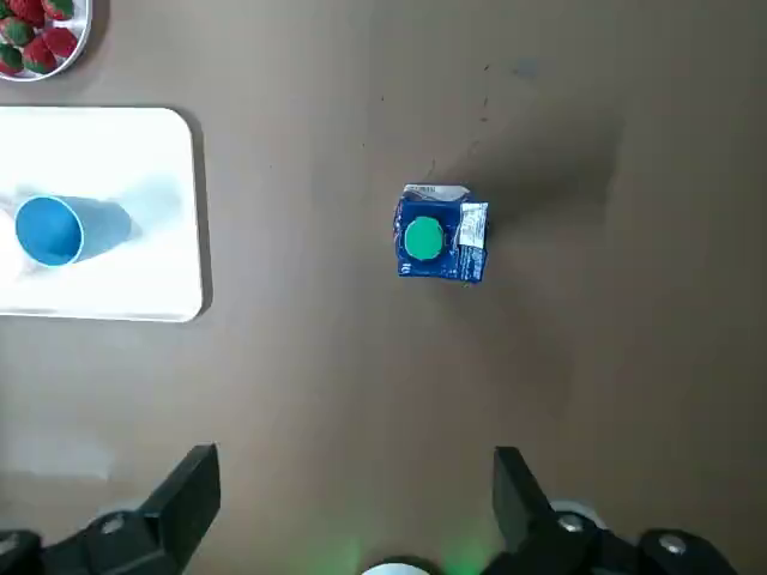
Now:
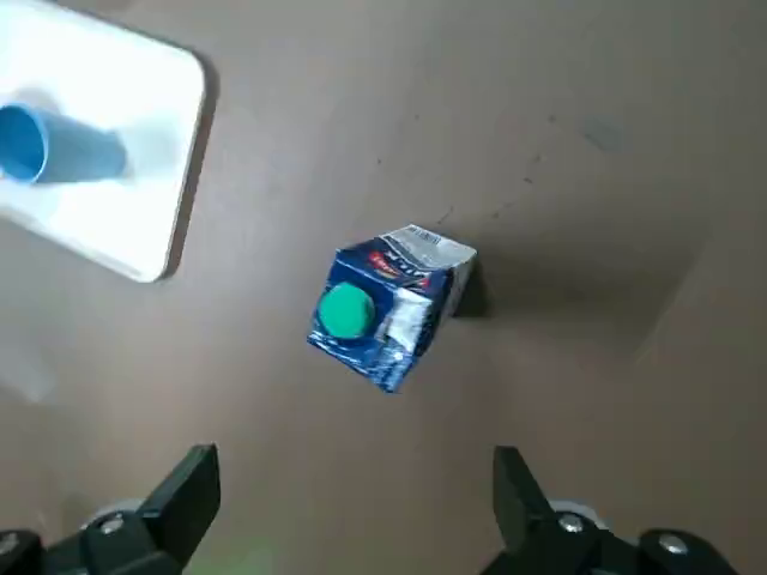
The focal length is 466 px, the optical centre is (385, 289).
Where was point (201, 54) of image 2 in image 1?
[177, 107]
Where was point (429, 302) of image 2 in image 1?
[486, 205]
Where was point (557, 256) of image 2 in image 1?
[525, 168]
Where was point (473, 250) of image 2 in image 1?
[464, 188]
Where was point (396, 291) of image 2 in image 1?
[461, 206]
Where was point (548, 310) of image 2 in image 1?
[532, 211]
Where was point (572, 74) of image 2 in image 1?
[489, 31]
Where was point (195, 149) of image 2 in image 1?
[197, 188]
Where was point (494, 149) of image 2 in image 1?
[450, 104]
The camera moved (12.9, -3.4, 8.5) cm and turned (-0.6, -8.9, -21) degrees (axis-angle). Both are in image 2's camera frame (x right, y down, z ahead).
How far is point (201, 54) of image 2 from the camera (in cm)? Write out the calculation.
In image 1: (177, 107)
Lens distortion: small
With the camera's turn undone = (177, 107) rotated by (0.6, 8.9, 21) degrees = (332, 62)
Shift in x = 332 - 201 = 131 px
Pixels from centre = 332 - 385 = -53 px
Depth = (focal length × move right - pixels from centre × move ahead) / shift = (466 × 12.9 - (-53) × 8.5) / 131 = (6011.4 - (-450.5)) / 131 = 6461.9 / 131 = 49.3 cm
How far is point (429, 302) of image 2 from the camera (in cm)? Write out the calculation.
In image 1: (486, 205)
Lens distortion: small
With the camera's turn undone = (486, 205) rotated by (0.6, 8.9, 21) degrees = (590, 253)
Shift in x = 590 - 429 = 161 px
Pixels from centre = 590 - 385 = 205 px
Depth = (focal length × move right - pixels from centre × move ahead) / shift = (466 × 12.9 - 205 × 8.5) / 161 = (6011.4 - 1742.5) / 161 = 4268.9 / 161 = 26.5 cm
